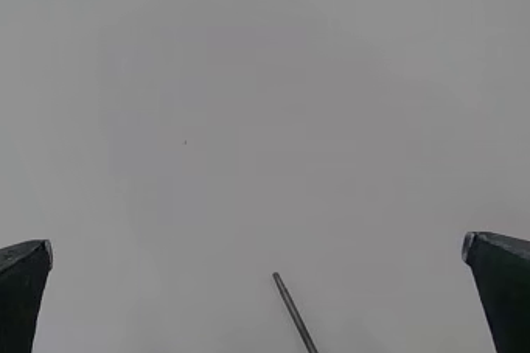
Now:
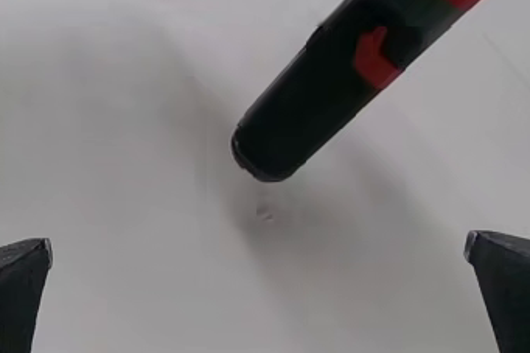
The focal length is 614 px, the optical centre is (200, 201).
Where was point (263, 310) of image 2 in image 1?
out of view
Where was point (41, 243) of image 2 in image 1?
on the gripper
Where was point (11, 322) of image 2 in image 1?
on the gripper
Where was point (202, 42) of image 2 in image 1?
out of view
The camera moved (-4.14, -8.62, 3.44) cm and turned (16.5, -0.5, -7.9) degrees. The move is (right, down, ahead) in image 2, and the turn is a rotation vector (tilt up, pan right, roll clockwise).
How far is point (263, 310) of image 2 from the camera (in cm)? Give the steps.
Same point in image 1: out of view, so can't triangulate
Depth ≈ 27.3 cm
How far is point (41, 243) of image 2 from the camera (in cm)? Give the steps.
Same point in image 1: it moves with the camera, so can't triangulate
Depth ≈ 10.1 cm
